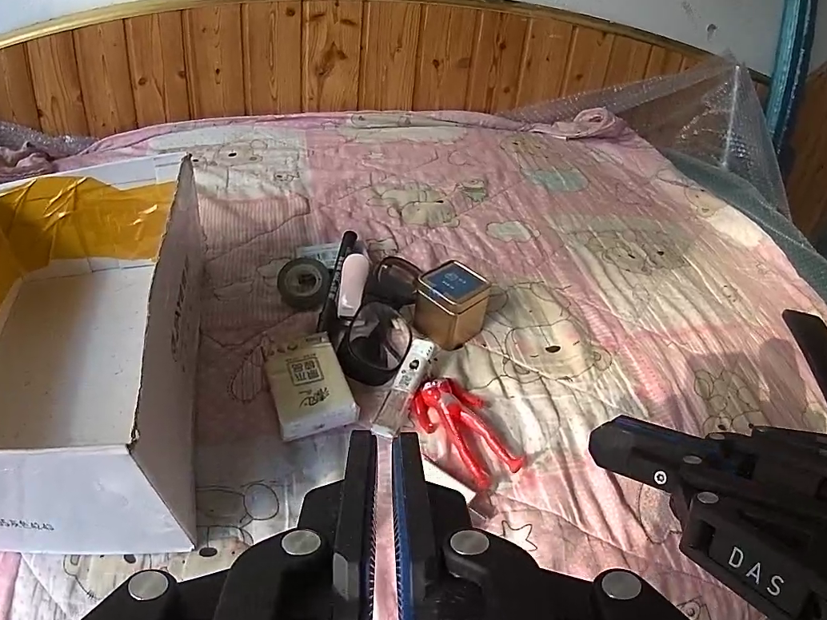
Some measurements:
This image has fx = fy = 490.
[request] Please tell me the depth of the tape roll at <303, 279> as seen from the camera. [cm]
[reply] 45.9
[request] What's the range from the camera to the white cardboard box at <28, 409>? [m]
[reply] 0.326
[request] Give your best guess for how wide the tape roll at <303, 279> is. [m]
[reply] 0.048
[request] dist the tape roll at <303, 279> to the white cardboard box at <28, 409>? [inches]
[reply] 11.0
